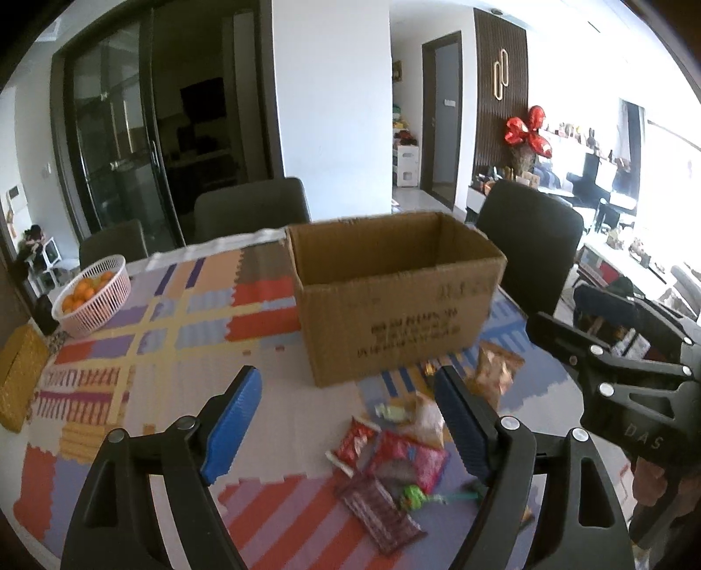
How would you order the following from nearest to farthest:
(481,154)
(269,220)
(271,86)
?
(269,220) → (271,86) → (481,154)

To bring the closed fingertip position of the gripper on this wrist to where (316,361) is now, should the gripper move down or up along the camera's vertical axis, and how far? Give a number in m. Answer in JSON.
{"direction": "down", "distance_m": 0.033}

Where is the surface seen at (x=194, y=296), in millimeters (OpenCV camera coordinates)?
(-308, -4, 481)

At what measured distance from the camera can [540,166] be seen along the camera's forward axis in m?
2.27

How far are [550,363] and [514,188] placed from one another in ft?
2.08

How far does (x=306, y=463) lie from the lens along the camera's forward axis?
243mm

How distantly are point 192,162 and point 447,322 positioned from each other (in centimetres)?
348.3

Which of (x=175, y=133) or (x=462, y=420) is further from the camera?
(x=175, y=133)

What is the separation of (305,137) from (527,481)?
57.27 inches

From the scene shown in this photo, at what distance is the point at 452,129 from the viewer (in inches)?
105.90

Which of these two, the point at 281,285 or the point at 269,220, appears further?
the point at 269,220

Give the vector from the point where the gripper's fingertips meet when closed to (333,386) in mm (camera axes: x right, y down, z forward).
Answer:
(-17, 74, 191)

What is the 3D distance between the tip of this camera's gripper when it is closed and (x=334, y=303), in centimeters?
11.2

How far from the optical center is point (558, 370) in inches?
11.90

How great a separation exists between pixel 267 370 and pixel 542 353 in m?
0.41

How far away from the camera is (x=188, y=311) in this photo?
0.44m

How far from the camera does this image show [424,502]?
7.93 inches

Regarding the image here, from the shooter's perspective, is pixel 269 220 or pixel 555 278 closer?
pixel 555 278

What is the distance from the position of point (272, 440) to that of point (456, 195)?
2.91 meters

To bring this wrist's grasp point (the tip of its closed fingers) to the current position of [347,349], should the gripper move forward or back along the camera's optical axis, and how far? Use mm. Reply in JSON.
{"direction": "forward", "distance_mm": 151}

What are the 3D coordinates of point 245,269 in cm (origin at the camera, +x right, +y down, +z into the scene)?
(-21.8, -6.1, 54.7)

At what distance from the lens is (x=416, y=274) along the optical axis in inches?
9.40

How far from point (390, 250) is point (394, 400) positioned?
21.0 centimetres

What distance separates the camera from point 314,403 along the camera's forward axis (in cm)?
30.2

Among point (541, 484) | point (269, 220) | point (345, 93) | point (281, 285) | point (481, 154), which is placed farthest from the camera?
point (481, 154)

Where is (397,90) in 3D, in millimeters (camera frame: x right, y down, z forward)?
(761, -3168, 3165)

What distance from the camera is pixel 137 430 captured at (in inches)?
9.87
